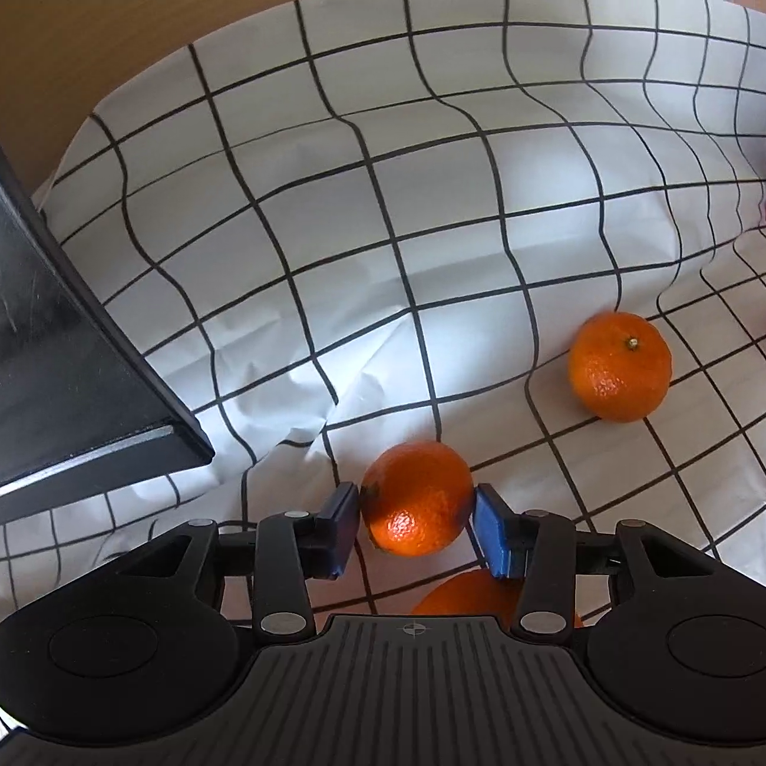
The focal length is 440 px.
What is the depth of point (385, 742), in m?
0.04
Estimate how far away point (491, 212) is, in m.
0.17
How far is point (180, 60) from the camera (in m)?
0.13
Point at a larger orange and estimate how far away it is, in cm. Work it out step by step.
Pixel: (416, 504)
Edge pixels: (417, 442), (417, 555)
Span in pixels = 555 - 442 = 113 px
Actual span: about 3.6 cm
Distance from the camera = focal length * actual span / span in pixels = 440 * 3.6 / 113 = 14.0 cm
